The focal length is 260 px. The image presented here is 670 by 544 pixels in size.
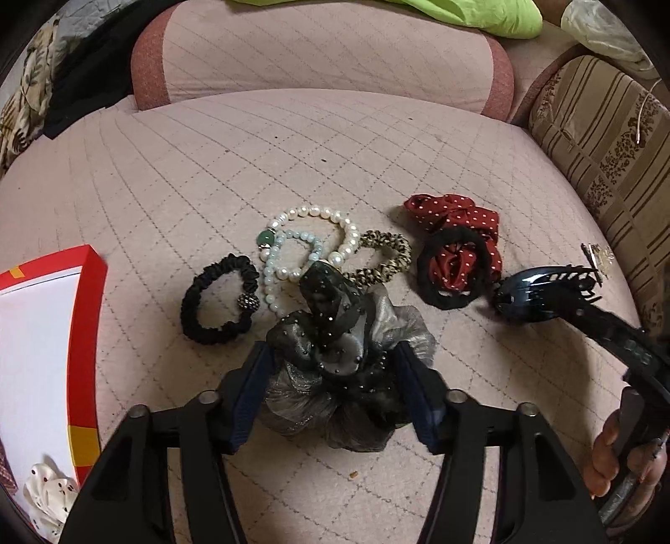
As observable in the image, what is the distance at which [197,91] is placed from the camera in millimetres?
302

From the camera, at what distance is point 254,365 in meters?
0.10

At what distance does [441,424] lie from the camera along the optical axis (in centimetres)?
6.8

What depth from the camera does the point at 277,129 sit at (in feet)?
0.79

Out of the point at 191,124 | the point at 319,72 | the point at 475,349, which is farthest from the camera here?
the point at 319,72

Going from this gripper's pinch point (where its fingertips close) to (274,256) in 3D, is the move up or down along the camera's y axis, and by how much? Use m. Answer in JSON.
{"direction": "up", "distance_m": 0.050}

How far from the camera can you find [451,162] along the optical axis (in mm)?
251

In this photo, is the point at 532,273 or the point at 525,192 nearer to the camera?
the point at 532,273

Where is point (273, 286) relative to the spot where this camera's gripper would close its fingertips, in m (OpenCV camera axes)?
(-0.037, -0.031, 0.027)

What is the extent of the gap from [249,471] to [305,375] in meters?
0.07

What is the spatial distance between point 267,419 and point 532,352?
0.648 ft

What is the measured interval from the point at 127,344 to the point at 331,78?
45.3 cm

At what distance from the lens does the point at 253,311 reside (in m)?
0.14

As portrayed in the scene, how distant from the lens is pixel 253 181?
7.81 inches

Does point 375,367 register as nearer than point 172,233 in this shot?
Yes

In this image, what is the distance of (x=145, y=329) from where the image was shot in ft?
0.43

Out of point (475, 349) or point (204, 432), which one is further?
point (475, 349)

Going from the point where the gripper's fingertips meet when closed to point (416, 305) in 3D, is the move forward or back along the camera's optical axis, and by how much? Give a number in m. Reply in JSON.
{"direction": "forward", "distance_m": 0.034}

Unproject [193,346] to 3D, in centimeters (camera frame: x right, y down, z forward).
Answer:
(-8.3, 3.9, 13.3)

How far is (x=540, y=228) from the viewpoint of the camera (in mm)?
225

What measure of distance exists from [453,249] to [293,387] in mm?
130

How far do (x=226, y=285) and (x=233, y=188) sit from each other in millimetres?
88

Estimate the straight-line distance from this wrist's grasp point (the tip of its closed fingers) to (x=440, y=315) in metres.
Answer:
0.08

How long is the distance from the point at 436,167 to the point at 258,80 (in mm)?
322

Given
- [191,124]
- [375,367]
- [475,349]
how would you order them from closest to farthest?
[375,367], [475,349], [191,124]

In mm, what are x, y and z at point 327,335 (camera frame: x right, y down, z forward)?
(-3, 23, 106)

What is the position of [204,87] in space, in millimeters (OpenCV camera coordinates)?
(-217, -324, 301)
